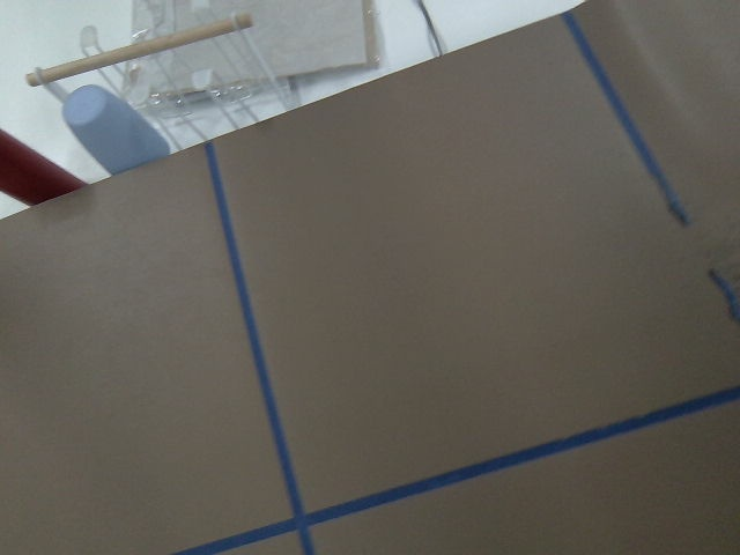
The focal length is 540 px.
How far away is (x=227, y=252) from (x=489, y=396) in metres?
0.273

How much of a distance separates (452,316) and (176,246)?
0.273 meters

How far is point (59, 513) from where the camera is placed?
46.6 cm

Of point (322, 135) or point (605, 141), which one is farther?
point (322, 135)

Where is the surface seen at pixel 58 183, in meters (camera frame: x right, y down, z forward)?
(-0.326, -0.102, 0.561)

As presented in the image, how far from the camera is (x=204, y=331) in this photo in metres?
0.493

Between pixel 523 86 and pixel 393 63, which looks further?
pixel 393 63

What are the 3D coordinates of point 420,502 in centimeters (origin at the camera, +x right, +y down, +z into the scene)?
(3.9, 17.6, 42.7)

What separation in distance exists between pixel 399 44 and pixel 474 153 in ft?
0.776

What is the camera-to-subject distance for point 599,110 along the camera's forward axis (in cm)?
49.3

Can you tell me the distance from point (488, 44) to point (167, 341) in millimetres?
418

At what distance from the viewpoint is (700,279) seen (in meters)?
0.437

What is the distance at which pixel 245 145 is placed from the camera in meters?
0.539

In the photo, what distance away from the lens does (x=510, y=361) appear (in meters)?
0.446

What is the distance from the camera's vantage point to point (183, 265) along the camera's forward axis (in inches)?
20.26

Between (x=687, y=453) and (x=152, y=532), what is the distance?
1.418 ft

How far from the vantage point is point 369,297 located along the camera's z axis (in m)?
0.479

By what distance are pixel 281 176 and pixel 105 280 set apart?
19.9 cm

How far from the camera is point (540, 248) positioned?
466mm

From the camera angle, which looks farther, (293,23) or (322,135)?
(293,23)

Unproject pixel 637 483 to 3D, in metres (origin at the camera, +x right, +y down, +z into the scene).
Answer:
(0.201, 0.153, 0.404)

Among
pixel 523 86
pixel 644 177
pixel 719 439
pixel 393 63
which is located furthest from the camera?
pixel 393 63

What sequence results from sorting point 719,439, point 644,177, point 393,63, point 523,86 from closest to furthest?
point 719,439 < point 644,177 < point 523,86 < point 393,63
